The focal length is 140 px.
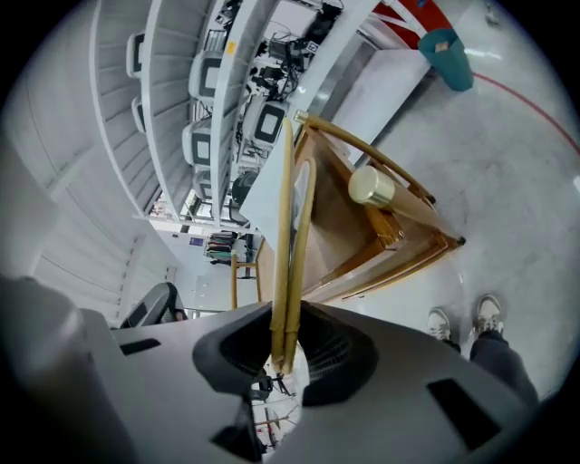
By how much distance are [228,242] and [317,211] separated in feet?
14.653

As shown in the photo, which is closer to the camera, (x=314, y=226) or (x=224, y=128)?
(x=314, y=226)

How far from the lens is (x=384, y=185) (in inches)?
2.79

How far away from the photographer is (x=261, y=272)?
60.6 cm

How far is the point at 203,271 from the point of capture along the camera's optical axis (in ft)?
12.481

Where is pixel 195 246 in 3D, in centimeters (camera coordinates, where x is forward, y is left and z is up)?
(407.6, 312.4, -32.8)

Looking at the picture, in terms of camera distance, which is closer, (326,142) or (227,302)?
(326,142)

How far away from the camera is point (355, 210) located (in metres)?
0.129

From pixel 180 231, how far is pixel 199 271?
180.1 centimetres

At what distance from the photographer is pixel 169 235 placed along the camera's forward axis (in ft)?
12.675

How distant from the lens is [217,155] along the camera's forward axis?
684mm

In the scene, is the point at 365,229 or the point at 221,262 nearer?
the point at 365,229

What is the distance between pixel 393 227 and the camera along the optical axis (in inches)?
3.42

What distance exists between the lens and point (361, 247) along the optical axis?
118 mm

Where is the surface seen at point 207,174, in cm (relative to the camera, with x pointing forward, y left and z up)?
(106.7, 73.3, 55.6)

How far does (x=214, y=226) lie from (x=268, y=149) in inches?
35.08

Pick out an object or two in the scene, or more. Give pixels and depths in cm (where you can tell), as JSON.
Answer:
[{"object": "table", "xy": [362, 227], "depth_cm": 11.9}, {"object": "slippers", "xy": [285, 264]}]

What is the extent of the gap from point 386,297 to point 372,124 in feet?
3.351
